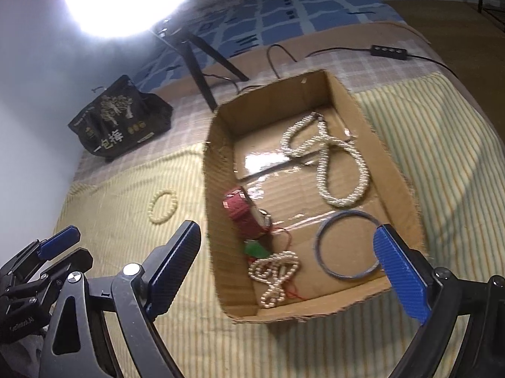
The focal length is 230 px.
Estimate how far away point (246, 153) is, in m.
0.31
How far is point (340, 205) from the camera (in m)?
0.23
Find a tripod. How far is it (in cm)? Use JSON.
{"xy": [186, 36], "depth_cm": 31.8}
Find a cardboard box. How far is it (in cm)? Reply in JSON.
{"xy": [242, 154], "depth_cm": 31.5}
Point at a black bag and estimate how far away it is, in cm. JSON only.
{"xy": [122, 119], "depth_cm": 38.0}
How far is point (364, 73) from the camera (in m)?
0.35
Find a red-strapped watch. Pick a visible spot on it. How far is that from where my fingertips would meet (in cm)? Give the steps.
Where the fingertips would meet: pixel (287, 221), depth ≈ 12.9 cm
Red-strapped watch: pixel (253, 223), depth ≈ 20.7 cm
Forward = object depth − fingertip depth = 20.7 − 12.9 = 7.8 cm
Right of the fingertips ≈ -3.1 cm
Down from the fingertips ≈ 2.4 cm
Straight-line distance = √(forward² + right² + down²) = √(7.8² + (-3.1)² + 2.4²) = 8.7 cm
